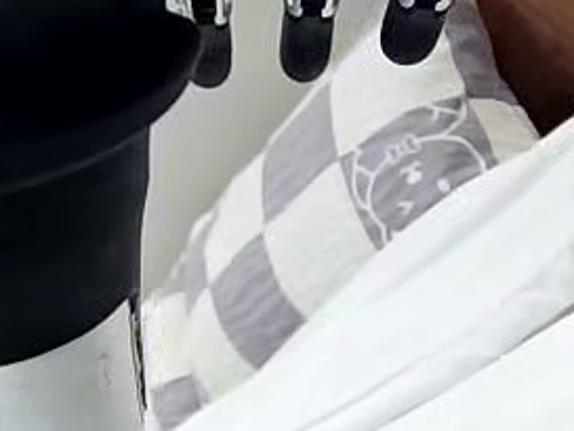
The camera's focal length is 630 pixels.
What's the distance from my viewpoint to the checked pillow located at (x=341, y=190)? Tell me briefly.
It's 633 millimetres away.
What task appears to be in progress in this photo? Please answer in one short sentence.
The robot appears to be arranging or tidying bedding.
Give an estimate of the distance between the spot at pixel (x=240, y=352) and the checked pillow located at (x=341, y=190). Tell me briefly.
About 236 millimetres apart.
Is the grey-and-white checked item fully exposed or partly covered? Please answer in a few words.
Partly covered
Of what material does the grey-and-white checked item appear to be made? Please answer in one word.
Fabric
